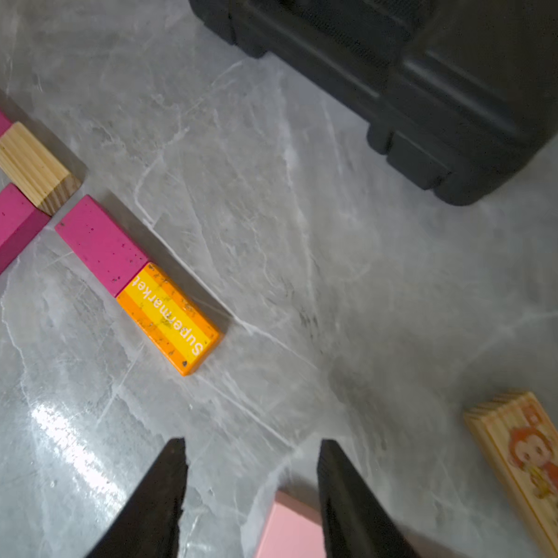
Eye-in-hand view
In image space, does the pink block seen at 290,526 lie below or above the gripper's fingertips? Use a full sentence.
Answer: In the picture, the pink block seen at 290,526 is below the gripper's fingertips.
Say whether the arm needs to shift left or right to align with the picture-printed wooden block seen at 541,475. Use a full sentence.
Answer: With the gripper as reference, the picture-printed wooden block seen at 541,475 sits to the right.
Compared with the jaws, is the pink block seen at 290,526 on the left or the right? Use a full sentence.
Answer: In this image, the pink block seen at 290,526 sits on the gripper's right.
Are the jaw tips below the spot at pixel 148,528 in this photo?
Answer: No.
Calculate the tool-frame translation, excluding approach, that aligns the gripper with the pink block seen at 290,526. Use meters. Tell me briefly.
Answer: Shift 0.017 meters to the right and 0.071 meters down.
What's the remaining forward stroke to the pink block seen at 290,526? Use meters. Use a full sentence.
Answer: The remaining forward travel before the fingers are even with the pink block seen at 290,526 is 0.019 meters.
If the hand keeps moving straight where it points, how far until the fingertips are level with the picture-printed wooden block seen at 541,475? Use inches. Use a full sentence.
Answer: Along the gripper's pointing direction, the picture-printed wooden block seen at 541,475 lies ahead of the fingertips by 1.0 inches.
